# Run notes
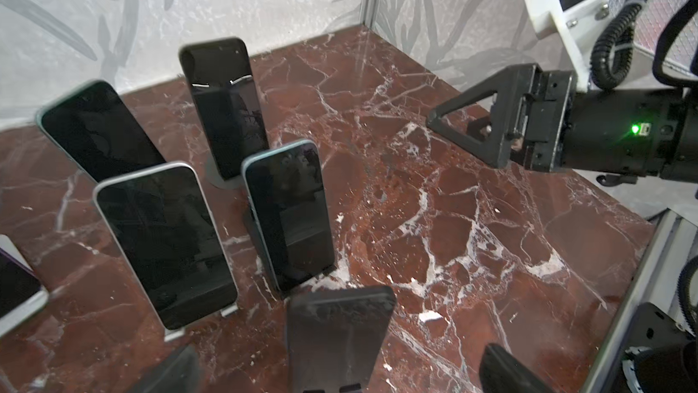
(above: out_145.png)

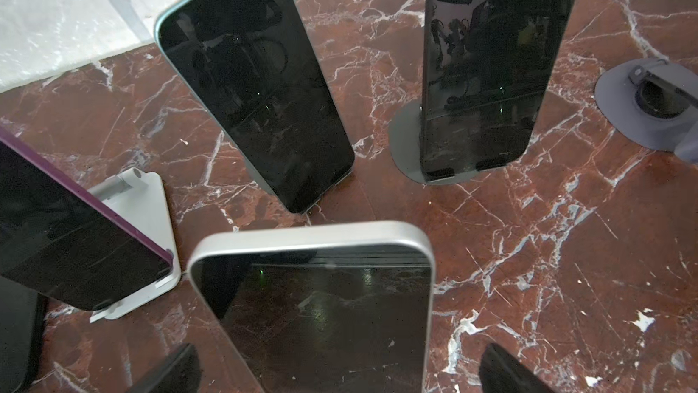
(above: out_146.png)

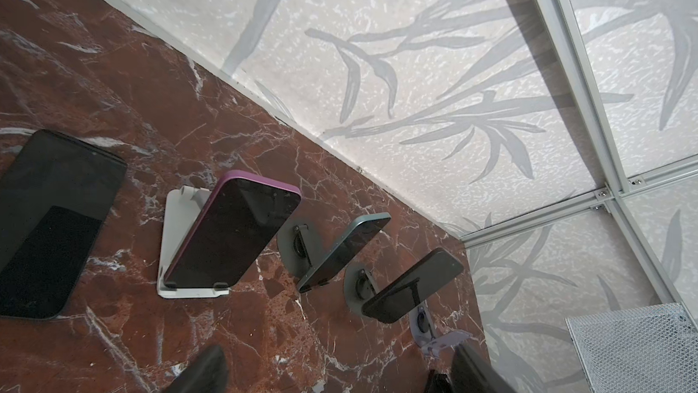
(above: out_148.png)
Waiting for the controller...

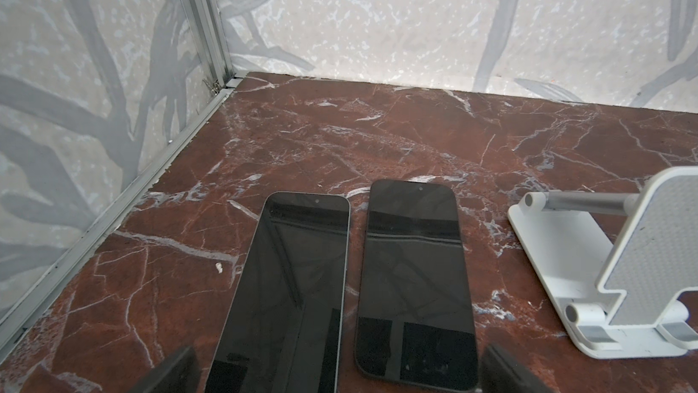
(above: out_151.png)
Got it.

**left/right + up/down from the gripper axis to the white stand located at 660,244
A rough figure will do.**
right: 16 cm / up: 1 cm

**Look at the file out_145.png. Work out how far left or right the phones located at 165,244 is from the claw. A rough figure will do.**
left: 15 cm

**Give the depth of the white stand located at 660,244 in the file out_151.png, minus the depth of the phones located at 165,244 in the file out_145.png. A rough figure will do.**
-10 cm

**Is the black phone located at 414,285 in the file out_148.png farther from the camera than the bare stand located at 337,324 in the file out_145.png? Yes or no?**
yes

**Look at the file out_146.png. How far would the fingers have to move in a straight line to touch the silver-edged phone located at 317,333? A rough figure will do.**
1 cm

